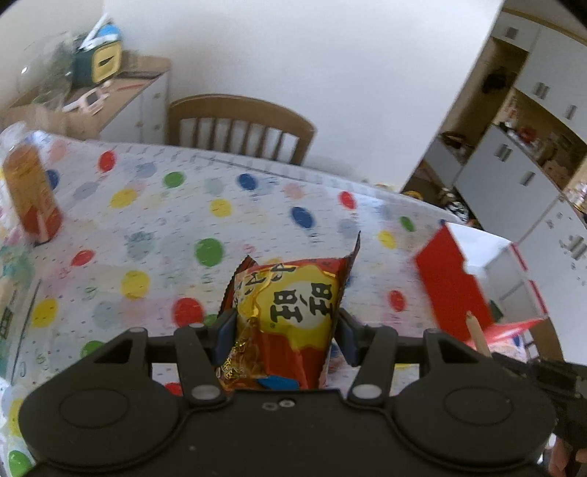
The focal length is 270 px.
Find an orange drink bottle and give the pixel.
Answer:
[31,191]

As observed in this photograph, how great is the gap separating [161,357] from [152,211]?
366 mm

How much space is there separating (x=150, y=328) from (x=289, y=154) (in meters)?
0.715

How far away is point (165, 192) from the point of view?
0.430 metres

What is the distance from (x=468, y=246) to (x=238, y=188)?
48.4cm

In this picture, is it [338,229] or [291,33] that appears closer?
[338,229]

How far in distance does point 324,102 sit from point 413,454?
1.219 meters

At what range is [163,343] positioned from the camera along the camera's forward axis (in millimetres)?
90

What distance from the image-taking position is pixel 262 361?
12.7cm

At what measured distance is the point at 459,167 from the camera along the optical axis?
89.06 inches

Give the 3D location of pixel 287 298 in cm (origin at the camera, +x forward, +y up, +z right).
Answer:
(13.6, -2.4, -0.1)

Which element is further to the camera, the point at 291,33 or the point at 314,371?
the point at 291,33

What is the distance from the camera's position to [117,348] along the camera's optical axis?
0.253 feet

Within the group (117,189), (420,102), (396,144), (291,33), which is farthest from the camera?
(396,144)

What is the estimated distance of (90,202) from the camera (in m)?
0.367

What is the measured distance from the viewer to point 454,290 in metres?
0.391

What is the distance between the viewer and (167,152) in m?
0.495

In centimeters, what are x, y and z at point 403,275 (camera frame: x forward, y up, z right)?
(46.4, -4.7, 20.8)
